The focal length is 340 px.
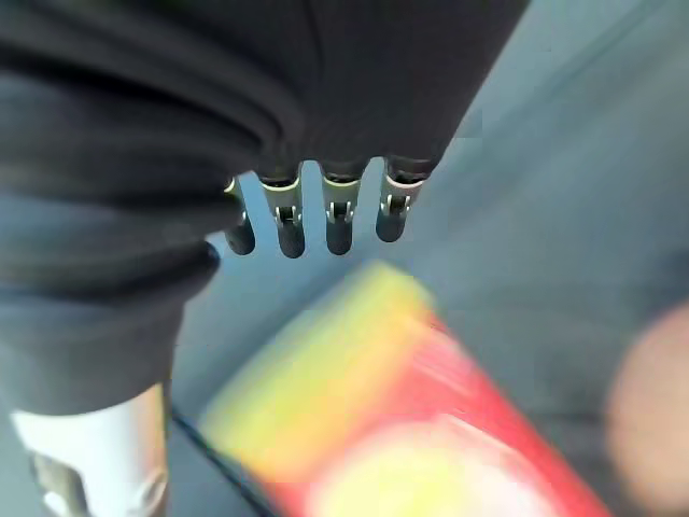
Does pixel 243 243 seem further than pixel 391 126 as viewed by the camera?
Yes

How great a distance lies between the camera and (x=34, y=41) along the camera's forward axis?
0.032 metres

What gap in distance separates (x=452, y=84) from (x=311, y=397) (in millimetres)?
91

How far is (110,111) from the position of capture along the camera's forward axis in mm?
42

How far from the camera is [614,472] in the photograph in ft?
0.700

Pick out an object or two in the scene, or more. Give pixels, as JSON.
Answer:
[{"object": "red can", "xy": [431, 432]}]

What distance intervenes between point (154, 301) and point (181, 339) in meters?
0.251

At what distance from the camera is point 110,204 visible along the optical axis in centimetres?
4.6

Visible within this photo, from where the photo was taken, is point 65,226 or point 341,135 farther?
point 341,135

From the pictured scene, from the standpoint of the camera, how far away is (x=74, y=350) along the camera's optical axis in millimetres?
54

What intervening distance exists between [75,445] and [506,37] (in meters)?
0.103

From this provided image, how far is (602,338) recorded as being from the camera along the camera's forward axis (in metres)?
0.241

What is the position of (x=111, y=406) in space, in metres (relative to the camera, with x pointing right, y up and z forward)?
(-0.040, -0.024, 0.062)

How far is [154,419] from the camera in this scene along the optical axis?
7.0cm

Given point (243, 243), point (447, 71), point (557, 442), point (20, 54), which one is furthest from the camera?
point (557, 442)

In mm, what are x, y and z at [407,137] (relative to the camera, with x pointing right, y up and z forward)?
(17, 29, 73)

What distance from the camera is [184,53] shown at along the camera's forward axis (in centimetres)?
4.2

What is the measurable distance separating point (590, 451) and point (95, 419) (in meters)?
0.284
